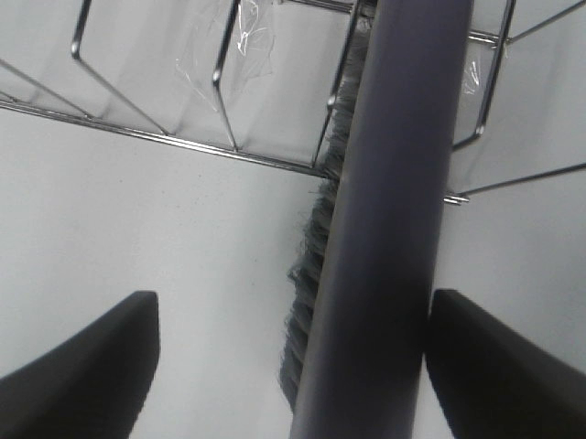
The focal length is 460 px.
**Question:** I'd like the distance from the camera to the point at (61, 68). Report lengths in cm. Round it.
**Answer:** 24 cm.

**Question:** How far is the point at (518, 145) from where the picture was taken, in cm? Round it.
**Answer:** 24 cm.

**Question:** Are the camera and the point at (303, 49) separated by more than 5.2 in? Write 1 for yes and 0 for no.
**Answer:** 1

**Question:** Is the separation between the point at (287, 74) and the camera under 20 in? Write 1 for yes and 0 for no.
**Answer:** 1

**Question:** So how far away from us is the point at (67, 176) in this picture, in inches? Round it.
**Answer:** 10 in.

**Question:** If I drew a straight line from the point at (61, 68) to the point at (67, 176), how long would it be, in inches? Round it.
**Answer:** 2 in.

